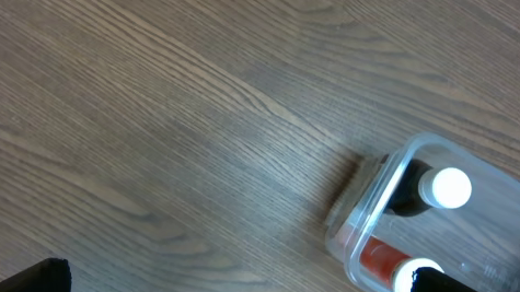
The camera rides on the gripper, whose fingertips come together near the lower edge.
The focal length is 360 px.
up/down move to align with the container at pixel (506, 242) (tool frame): Down: 17.8 cm
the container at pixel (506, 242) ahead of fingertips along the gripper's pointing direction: 22.6 cm
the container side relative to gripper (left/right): Right
